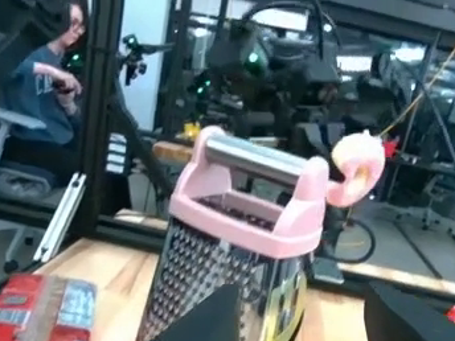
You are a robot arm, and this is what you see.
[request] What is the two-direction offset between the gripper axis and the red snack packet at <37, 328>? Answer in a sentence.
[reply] The gripper should go 254 mm left and 195 mm down.
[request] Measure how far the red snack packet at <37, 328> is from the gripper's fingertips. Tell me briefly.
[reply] Around 430 mm, I'd say.
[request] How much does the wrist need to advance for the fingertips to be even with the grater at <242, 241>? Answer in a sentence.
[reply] It's 187 mm.
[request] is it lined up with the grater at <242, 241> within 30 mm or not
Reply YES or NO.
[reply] NO
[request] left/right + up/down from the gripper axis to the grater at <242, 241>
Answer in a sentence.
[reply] The alignment correction needed for the grater at <242, 241> in the gripper's own frame is 31 mm left and 56 mm down.
